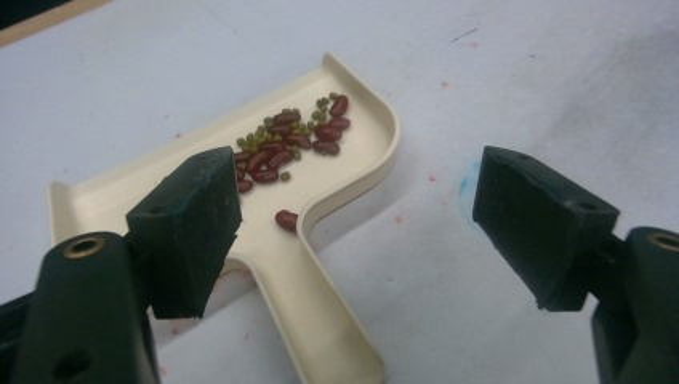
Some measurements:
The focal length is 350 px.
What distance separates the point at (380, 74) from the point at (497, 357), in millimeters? I'd say 171 mm.
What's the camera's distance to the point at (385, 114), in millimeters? 188 mm from the camera.
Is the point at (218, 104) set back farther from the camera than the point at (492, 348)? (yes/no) yes
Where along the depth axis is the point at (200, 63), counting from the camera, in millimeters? Roughly 258 mm from the viewpoint.
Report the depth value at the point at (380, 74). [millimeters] Somewhere near 224 mm.
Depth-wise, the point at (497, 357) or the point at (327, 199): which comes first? Should be the point at (497, 357).
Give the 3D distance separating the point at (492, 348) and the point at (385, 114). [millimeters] 121 mm or so.
